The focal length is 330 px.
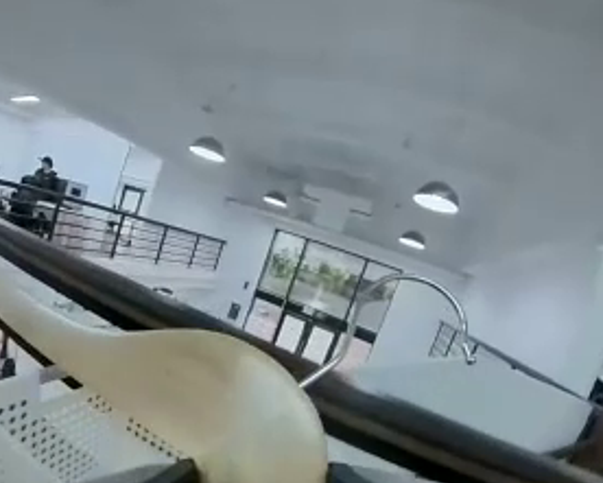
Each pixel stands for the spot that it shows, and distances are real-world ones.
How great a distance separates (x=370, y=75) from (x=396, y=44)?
0.636m

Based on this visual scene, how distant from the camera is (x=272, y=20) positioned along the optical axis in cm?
344.5

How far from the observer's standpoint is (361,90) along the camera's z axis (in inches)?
165.49

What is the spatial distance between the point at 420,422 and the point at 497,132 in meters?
4.462

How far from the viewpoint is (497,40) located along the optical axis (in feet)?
8.805

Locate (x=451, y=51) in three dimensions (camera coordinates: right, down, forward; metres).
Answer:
(1.491, -1.917, 3.068)

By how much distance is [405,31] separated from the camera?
305.6 centimetres

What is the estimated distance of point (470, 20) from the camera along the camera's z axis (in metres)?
2.613

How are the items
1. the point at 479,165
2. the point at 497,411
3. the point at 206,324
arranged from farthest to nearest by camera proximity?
the point at 479,165 > the point at 497,411 > the point at 206,324

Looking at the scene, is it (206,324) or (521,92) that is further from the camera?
(521,92)

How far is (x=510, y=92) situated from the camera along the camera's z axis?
319.9 centimetres

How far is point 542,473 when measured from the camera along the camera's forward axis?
0.318m

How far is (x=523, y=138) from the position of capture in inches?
146.15

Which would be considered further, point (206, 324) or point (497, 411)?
point (497, 411)

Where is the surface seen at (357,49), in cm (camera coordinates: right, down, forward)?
(63.8, -214.7, 354.4)

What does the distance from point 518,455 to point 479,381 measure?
5.380 feet

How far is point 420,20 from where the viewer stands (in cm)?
285.3

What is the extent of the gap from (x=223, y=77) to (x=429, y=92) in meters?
2.853

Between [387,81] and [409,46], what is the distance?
2.192ft

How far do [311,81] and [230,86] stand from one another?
1333 millimetres

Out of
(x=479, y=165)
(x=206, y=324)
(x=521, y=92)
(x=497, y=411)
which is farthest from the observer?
(x=479, y=165)

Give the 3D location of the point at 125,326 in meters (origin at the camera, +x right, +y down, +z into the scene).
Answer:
(-0.288, 0.133, 0.482)
